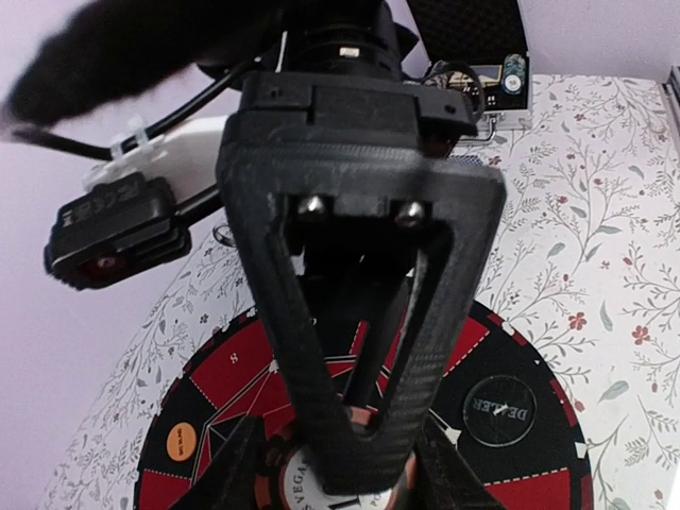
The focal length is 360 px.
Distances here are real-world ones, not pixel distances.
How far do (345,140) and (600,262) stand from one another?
33.5 cm

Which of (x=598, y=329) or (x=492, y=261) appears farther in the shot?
(x=492, y=261)

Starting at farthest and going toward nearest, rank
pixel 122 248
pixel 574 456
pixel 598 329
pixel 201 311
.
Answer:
1. pixel 201 311
2. pixel 598 329
3. pixel 574 456
4. pixel 122 248

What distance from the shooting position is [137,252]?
0.380ft

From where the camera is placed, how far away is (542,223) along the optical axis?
0.35 metres

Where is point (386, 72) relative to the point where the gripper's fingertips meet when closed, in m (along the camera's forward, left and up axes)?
(0.031, -0.018, 0.118)

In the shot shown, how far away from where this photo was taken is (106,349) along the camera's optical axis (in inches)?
19.47

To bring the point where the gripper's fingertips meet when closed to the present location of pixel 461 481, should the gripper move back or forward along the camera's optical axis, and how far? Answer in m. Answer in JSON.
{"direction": "back", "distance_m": 0.034}

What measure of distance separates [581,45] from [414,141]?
675 millimetres

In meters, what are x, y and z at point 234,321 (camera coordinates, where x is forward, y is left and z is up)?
(0.452, 0.133, -0.092)

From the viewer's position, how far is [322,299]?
14.9 centimetres

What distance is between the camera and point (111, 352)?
0.50 m

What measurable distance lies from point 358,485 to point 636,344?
0.30m

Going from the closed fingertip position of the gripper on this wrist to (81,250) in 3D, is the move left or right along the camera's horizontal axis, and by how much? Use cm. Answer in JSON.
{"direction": "left", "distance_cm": 8.4}

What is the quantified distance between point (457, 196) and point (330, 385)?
4.8 centimetres

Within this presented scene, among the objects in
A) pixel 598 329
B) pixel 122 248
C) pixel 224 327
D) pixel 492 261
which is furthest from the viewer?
pixel 224 327

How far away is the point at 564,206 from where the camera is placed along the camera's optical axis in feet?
1.14

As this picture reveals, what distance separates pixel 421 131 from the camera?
9.1 cm

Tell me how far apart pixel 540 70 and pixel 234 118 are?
27.00 inches

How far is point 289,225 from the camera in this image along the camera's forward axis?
0.255ft

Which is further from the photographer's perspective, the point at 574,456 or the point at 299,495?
the point at 574,456

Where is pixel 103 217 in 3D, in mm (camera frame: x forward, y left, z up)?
(100, 75, 11)

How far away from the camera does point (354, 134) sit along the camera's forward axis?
0.07 meters

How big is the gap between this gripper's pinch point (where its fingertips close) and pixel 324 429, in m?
0.03

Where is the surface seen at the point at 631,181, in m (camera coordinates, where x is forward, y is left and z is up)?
(0.322, -0.345, 0.081)

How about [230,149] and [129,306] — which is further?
[129,306]

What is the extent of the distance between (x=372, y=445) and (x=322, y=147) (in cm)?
6.4
